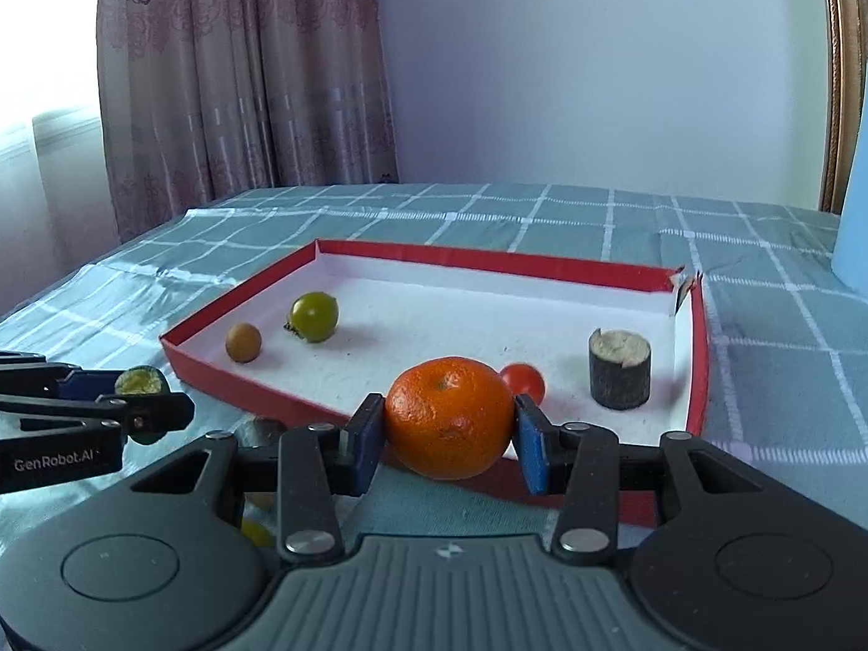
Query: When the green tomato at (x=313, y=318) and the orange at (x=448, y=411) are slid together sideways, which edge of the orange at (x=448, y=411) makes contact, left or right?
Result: Left
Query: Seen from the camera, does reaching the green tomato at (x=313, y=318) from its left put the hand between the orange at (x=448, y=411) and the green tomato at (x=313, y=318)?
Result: No
